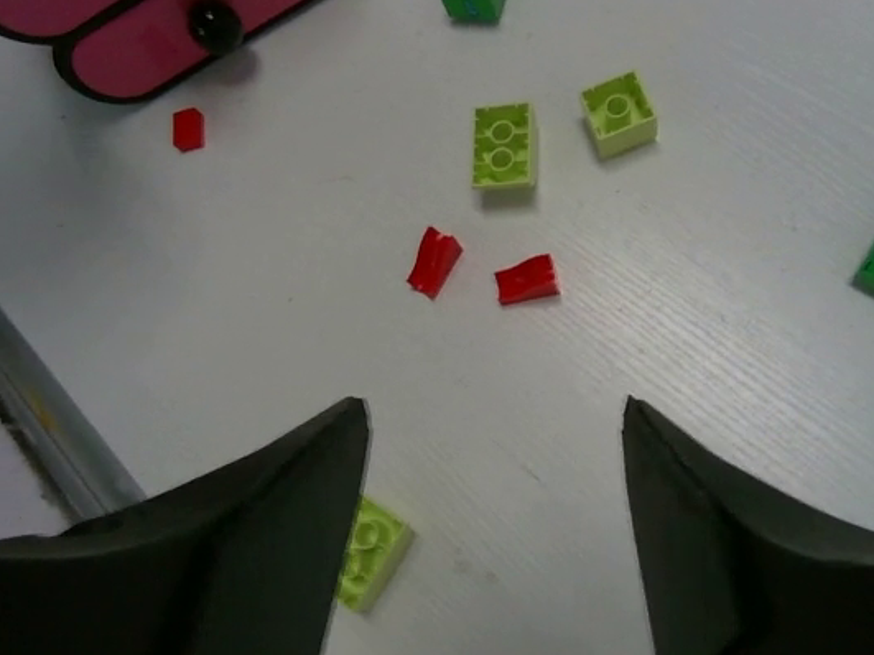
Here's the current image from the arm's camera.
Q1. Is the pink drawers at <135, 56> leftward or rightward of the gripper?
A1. Left, that's it.

